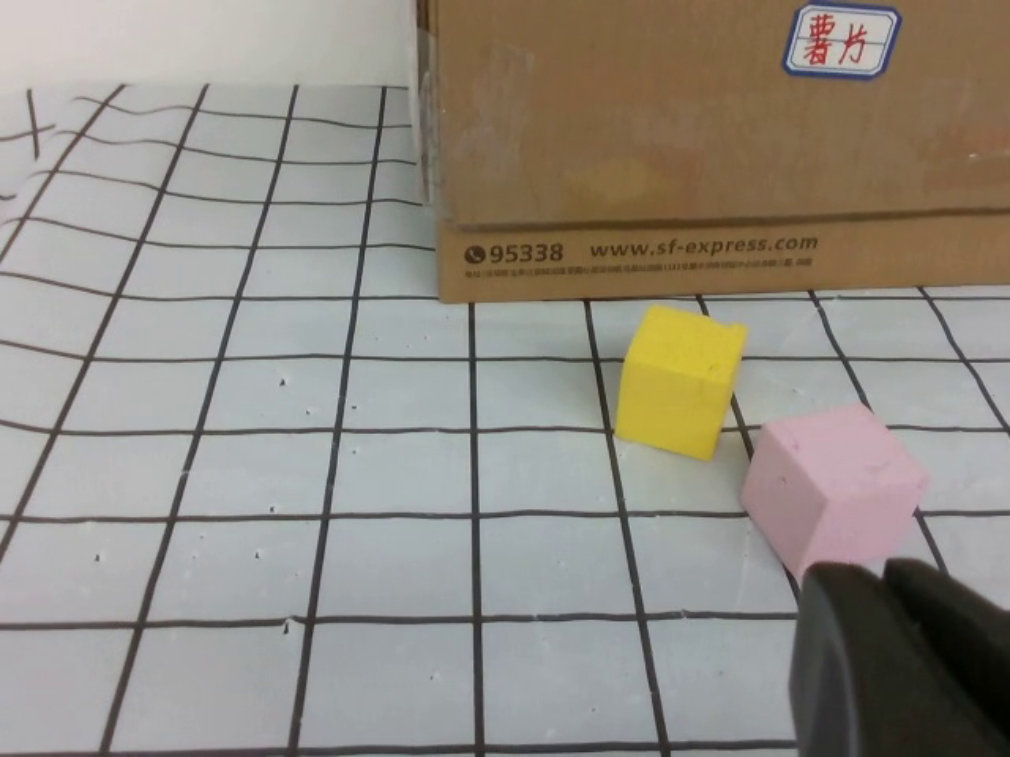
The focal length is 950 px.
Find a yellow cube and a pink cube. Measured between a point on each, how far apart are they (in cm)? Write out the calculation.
Yellow cube: at (679, 380), depth ≈ 30.6 cm
Pink cube: at (829, 488), depth ≈ 26.9 cm
Gap across the image ≈ 4.6 cm
Depth gap = 30.6 - 26.9 = 3.7 cm
Distance = sqrt(gap across the image^2 + depth gap^2) = sqrt(4.6^2 + 3.7^2) = 5.9 cm
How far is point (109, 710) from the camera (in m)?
0.25
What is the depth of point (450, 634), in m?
0.27
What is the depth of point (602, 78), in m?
0.32
